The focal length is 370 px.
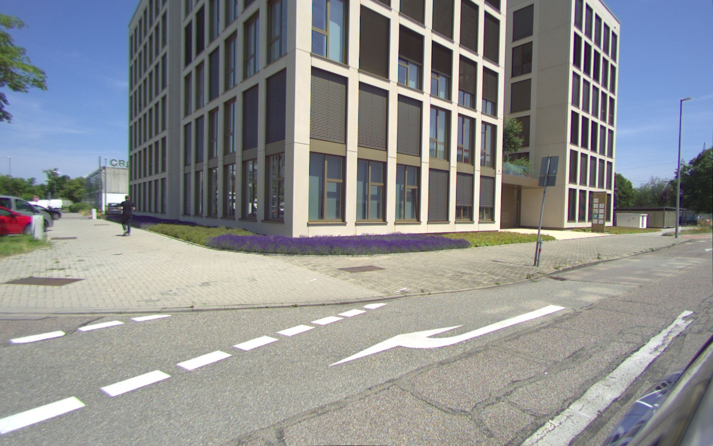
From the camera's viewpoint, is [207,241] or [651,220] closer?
[207,241]

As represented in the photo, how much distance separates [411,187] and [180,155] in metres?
18.3

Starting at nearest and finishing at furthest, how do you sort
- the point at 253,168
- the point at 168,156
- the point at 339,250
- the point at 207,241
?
the point at 339,250 < the point at 207,241 < the point at 253,168 < the point at 168,156

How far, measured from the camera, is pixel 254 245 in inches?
480

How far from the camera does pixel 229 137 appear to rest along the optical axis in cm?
2185

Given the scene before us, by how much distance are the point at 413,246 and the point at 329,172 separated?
219 inches

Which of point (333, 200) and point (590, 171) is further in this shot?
point (590, 171)

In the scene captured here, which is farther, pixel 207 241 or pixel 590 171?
pixel 590 171

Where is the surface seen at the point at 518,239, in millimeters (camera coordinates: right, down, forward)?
(8885, 1042, 19602)

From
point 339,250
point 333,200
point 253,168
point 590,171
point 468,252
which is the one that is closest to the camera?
point 339,250

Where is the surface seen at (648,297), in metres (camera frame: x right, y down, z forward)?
(5.92, 1.52, 7.35)

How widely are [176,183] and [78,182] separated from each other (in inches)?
2265

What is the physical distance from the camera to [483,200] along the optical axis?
24.9 meters

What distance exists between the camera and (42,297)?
21.0 feet

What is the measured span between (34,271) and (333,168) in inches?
451

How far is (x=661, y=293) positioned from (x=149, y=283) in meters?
10.7

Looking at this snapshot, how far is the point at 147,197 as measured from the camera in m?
37.6

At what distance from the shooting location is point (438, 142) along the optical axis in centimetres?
2177

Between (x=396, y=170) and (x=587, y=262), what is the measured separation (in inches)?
376

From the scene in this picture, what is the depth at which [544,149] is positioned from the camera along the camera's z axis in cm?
3521

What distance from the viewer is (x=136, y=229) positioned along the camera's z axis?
21612mm

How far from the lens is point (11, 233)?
52.3 feet

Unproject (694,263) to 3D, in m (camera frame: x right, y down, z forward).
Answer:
(11.90, 1.51, 12.81)
